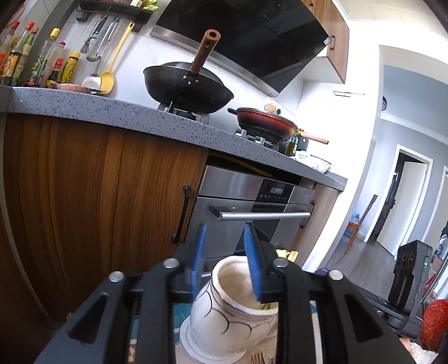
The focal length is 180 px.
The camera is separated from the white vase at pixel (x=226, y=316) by 5 in.
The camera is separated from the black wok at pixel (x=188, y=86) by 19 in.
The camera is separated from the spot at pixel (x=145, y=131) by 11 in.
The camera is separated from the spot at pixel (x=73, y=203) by 10 in.
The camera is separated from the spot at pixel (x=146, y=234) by 15 in.
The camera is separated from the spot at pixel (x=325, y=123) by 45 in.
